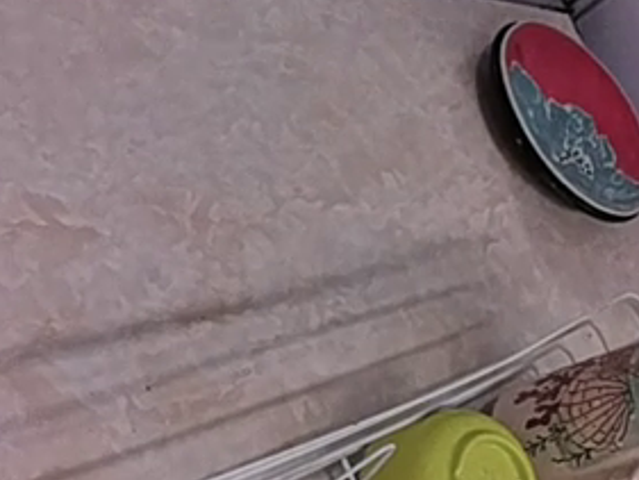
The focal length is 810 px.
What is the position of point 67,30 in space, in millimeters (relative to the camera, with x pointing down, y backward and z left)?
(-130, -485, 163)

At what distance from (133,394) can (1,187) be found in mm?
132

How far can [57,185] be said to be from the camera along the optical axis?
43.9 centimetres

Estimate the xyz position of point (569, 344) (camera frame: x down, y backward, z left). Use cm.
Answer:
(8.6, -62.8, -20.2)

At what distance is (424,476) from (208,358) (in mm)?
136

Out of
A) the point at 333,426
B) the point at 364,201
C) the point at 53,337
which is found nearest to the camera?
the point at 53,337

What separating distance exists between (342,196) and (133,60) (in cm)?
17.1

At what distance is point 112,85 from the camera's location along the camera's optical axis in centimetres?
48.8

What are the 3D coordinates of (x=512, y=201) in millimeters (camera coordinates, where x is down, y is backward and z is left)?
(-33, -668, -164)

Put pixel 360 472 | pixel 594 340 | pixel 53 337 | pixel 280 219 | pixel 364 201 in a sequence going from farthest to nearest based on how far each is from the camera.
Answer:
pixel 594 340
pixel 364 201
pixel 280 219
pixel 360 472
pixel 53 337

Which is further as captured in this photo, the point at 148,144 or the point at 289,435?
the point at 148,144

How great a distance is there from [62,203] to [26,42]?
11.0 centimetres

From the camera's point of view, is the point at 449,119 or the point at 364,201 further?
the point at 449,119

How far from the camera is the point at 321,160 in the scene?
56.3 cm

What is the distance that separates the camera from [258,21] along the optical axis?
58.9 centimetres

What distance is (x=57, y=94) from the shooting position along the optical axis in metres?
0.463

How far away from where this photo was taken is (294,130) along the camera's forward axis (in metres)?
0.561

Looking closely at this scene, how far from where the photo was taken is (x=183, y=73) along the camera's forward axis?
52.6 centimetres

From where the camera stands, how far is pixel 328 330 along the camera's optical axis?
19.78 inches

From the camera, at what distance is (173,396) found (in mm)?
425

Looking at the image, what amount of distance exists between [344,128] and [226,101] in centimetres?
9.9

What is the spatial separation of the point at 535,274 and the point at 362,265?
0.180 metres

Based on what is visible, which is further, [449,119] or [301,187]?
[449,119]
